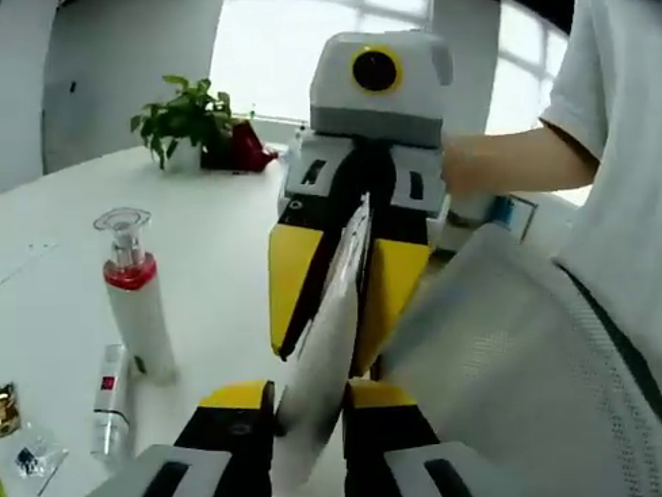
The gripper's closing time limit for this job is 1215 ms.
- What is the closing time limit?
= 1215 ms
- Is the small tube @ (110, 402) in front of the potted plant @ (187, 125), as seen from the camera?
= Yes.
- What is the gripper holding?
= a thin, whitish item
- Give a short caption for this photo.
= Two grippers meeting over a tabletop
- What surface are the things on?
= a white table
